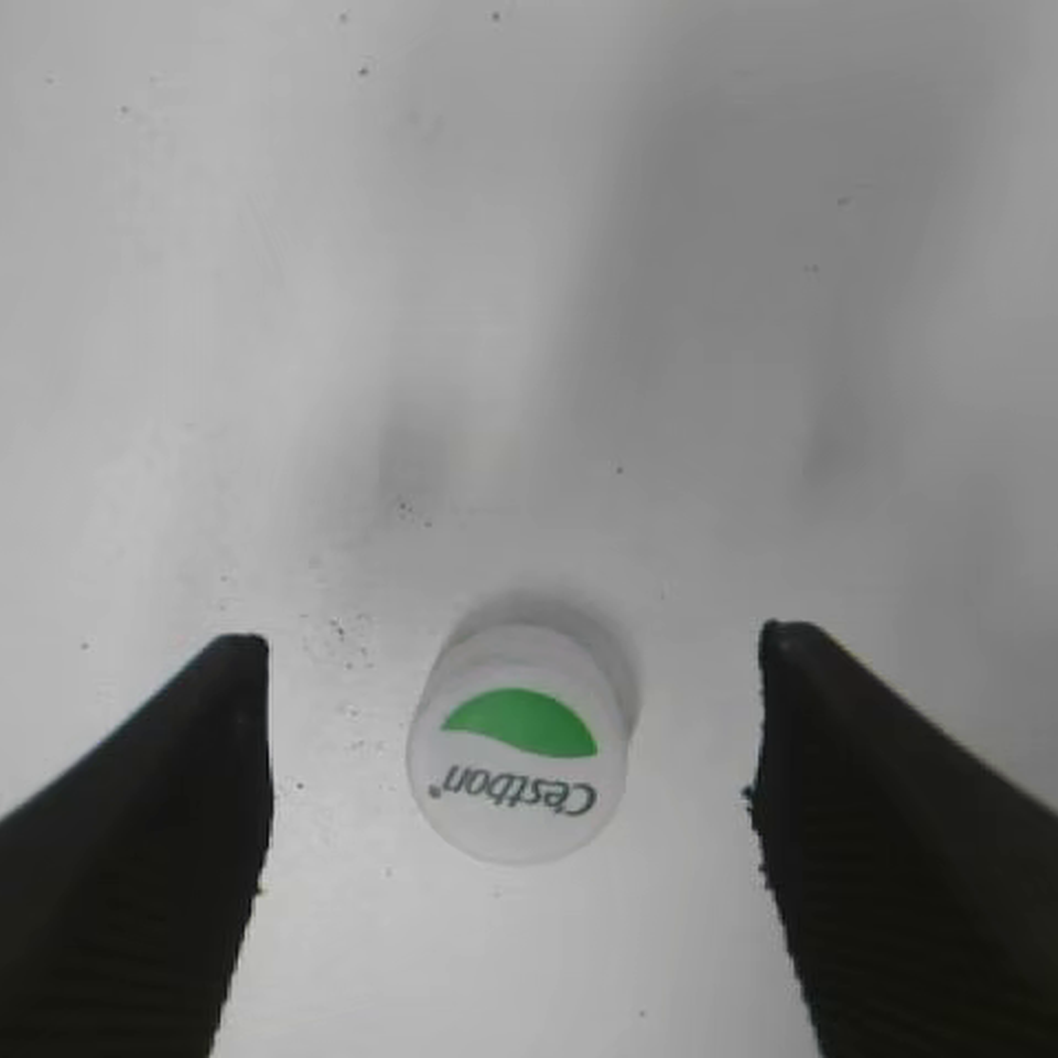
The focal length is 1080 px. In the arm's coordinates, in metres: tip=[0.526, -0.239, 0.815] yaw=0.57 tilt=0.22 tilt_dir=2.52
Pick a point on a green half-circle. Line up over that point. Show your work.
Green half-circle: pixel (536, 726)
Going straight down, the gripper lands at: (530, 613)
Error right in the image ≈ 0.000 m
Error up in the image ≈ -0.012 m
Image right, in the arm's axes = (cos(yaw), sin(yaw)) = (cos(0.57), sin(0.57)) = (0.842, 0.540)
Image up, in the arm's axes = (-sin(yaw), cos(yaw)) = (-0.540, 0.842)
Move = error right × image right + error up × image up = 0.000 × (0.842, 0.540) + (-0.012) × (-0.540, 0.842) = (0.006, -0.010) m
Goal = tip + move = (0.526, -0.239) + (0.006, -0.010) = (0.532, -0.249) m
Length of the move = √(0.006² + (-0.010)²) = 0.012 m
Lined up before moving (within 0.02 m)? 0.012 < 0.02, so yes
